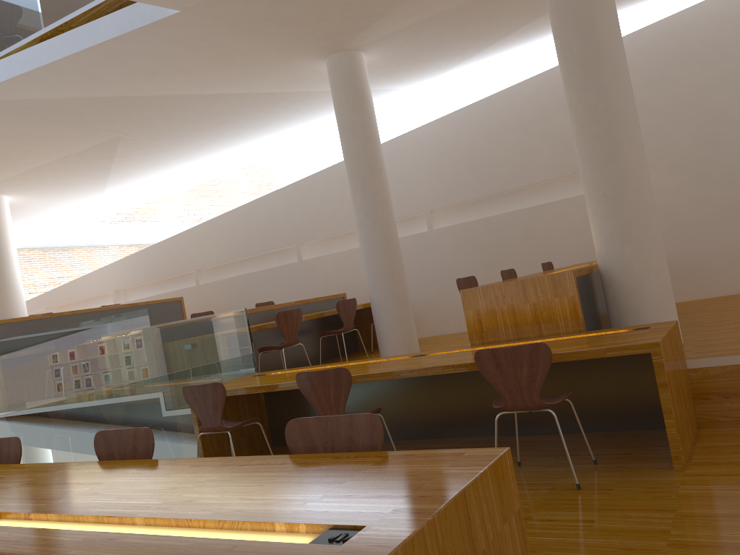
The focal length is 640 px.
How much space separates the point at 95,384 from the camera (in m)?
6.18

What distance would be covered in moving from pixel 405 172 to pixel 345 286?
1.85 meters

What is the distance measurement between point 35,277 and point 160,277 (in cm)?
395

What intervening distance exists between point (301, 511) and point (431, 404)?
3047 mm

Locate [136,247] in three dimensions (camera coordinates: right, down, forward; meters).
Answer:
(-4.24, -0.54, 11.63)

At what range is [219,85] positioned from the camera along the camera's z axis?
24.1 ft

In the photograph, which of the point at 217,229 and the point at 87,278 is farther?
the point at 87,278

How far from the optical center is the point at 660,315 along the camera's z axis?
4.12m

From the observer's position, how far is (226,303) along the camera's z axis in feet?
34.1

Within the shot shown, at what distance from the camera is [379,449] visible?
1.98 meters

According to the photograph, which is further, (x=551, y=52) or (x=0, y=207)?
(x=0, y=207)

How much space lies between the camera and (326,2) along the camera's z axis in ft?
18.2

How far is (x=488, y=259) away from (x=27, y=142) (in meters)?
6.14

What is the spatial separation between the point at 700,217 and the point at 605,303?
297cm

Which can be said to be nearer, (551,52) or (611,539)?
(611,539)

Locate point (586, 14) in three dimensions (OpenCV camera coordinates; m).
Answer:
(1.41, -1.72, 4.18)

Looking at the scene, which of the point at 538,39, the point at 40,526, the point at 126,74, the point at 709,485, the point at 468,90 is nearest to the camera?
the point at 40,526

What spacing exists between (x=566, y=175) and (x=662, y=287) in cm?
362

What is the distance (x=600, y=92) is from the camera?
417 centimetres

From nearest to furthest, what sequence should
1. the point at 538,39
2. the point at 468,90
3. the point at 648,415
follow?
the point at 648,415 < the point at 538,39 < the point at 468,90

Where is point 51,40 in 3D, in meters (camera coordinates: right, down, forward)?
(-3.02, -2.25, 6.08)

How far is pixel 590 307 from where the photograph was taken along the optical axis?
4199mm

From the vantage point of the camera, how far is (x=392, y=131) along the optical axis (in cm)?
875
